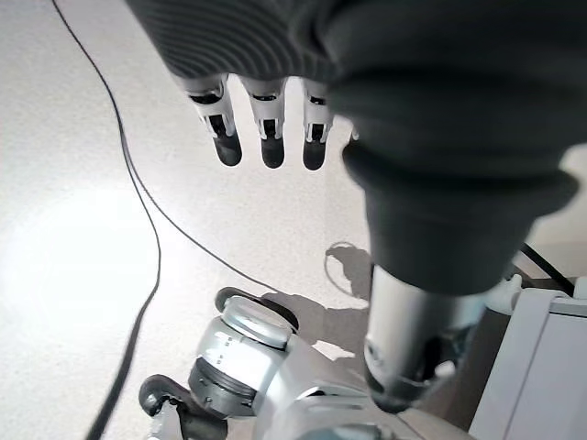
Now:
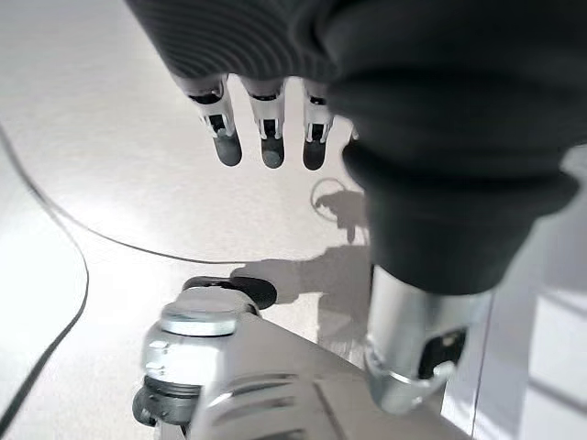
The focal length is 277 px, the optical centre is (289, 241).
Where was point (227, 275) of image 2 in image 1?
[259, 295]
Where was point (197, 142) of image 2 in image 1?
[268, 173]
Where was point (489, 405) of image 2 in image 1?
out of view
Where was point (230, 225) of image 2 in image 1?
[274, 252]
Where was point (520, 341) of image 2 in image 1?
out of view
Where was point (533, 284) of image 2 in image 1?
[563, 400]
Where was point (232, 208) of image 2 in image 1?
[280, 237]
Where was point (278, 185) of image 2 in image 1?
[326, 228]
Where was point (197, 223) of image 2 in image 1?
[246, 241]
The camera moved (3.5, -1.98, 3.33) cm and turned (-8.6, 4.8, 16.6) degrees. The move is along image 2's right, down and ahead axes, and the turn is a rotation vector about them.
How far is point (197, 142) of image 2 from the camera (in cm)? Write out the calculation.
Same point in image 1: (268, 173)
Lens distortion: small
With the camera's turn undone = (268, 173) rotated by (8.6, -4.8, -16.6) degrees = (217, 139)
Parallax in x = 217 − 197 = 20 px
Pixels from centre = 217 − 289 = -72 px
Depth = (focal length × move right − pixels from centre × move ahead) / parallax = (277 × 3.5 − (-72) × 3.33) / 20 = (969.5 − (-239.76)) / 20 = 1209.26 / 20 = 60.5 cm
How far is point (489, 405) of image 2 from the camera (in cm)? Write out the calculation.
Same point in image 1: out of view, so can't triangulate
Depth ≈ 51.0 cm
